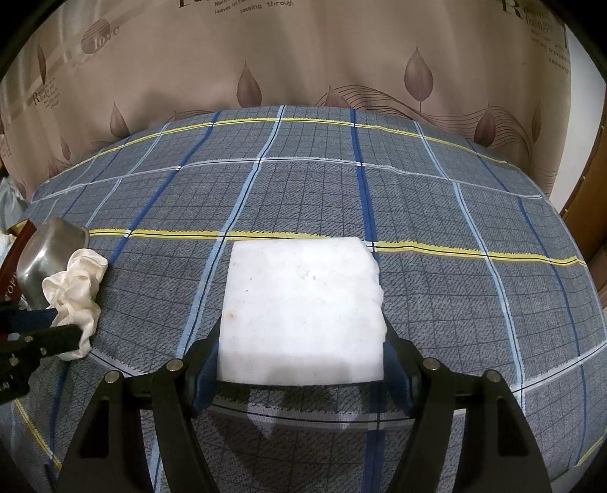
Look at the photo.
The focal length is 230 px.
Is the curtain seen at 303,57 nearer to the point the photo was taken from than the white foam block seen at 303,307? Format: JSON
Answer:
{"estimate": false}
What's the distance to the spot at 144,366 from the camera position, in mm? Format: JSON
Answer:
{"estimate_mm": 102}
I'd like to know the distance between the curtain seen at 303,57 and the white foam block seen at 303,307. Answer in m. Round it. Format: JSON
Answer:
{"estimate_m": 0.34}
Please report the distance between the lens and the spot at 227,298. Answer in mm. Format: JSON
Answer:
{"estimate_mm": 100}
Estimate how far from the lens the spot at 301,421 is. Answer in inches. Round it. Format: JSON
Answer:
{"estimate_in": 3}
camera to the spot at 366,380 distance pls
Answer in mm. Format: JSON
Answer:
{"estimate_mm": 81}
